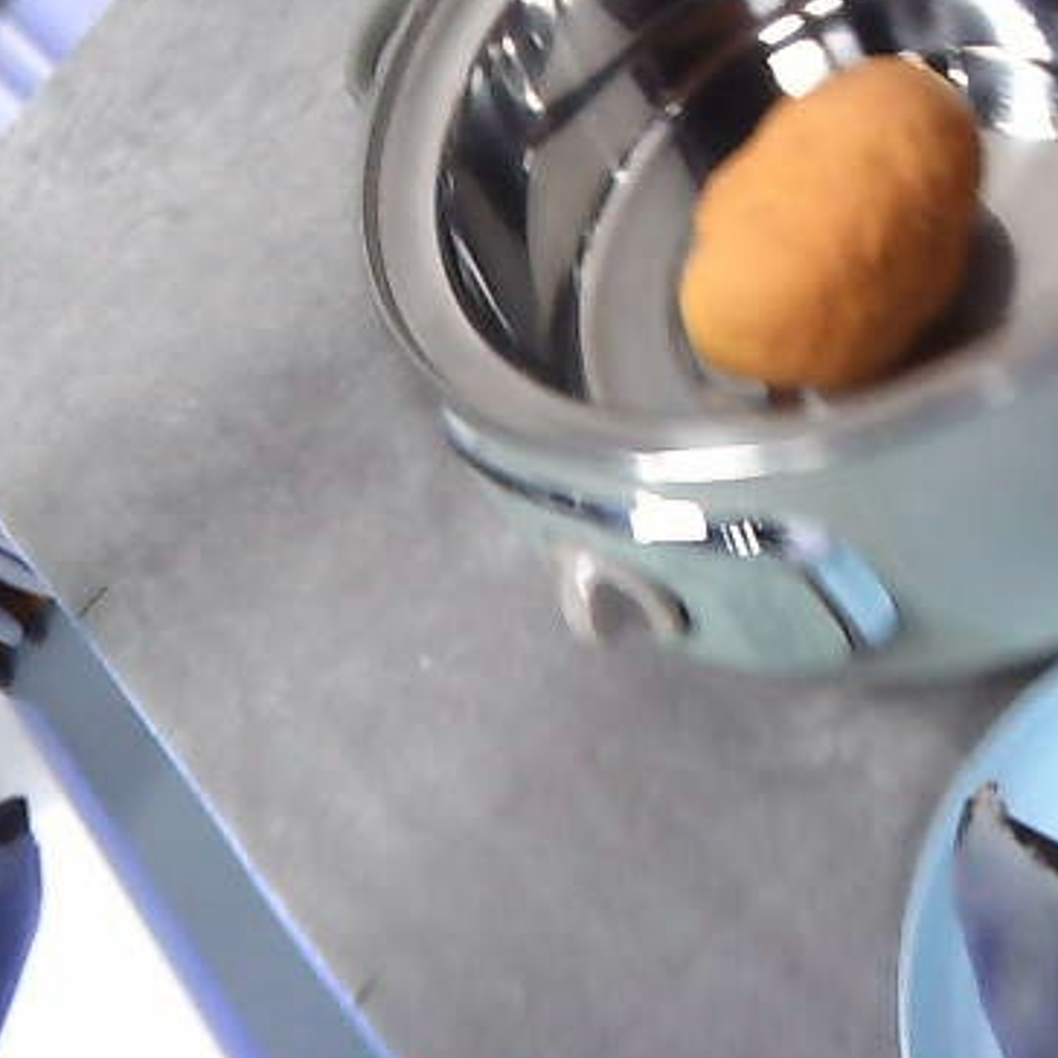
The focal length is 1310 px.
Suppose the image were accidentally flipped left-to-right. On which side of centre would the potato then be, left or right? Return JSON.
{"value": "left"}
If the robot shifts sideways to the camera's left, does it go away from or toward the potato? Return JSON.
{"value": "away from"}
